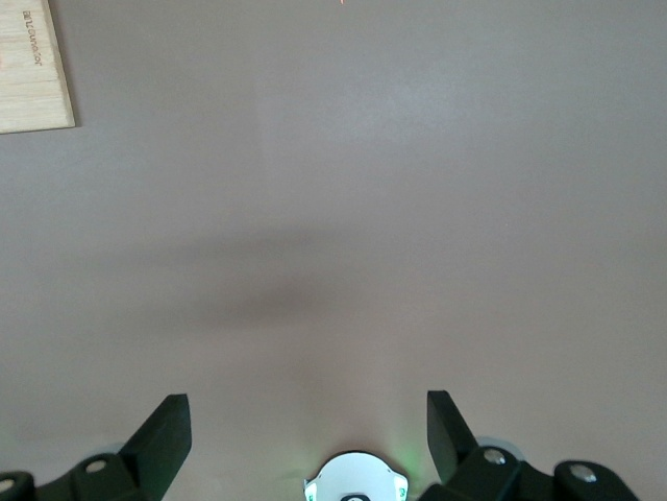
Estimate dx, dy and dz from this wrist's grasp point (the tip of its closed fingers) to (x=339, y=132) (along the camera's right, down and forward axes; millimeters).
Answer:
(15, -241, 444)

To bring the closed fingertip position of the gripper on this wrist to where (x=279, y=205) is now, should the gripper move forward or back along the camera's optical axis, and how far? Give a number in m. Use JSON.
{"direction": "forward", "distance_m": 0.472}

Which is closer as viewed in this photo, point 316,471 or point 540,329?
point 540,329

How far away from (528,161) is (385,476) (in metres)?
0.582

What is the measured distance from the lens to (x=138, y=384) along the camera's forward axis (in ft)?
2.337

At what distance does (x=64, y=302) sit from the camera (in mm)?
678

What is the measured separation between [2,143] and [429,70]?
662 millimetres

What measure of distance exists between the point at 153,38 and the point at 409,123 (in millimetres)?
394

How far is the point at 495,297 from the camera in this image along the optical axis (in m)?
0.663

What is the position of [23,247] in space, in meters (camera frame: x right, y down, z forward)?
(-0.515, -0.007, 0.658)

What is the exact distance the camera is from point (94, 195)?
63.7 centimetres

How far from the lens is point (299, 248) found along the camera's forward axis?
651mm

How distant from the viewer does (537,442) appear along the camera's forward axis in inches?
28.51

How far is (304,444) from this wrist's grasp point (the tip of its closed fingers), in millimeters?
642

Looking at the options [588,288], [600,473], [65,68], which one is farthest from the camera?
[588,288]

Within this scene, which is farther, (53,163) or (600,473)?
(53,163)

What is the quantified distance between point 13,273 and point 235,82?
1.610 feet

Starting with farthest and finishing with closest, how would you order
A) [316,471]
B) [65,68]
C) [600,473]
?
1. [316,471]
2. [65,68]
3. [600,473]

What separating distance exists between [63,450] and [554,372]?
905mm

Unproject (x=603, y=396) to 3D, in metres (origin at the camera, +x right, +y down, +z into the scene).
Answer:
(0.470, 0.252, 0.701)

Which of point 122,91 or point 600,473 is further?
point 122,91

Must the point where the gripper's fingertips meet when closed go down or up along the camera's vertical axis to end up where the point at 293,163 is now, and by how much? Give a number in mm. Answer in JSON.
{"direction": "up", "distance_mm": 196}

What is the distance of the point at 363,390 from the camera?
70.7 cm

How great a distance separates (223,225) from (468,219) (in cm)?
38.9

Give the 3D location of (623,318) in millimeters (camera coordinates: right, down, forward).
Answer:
(481, 111, 667)

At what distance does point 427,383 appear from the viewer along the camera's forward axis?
70.1 cm

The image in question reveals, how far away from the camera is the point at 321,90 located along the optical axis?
0.595 metres
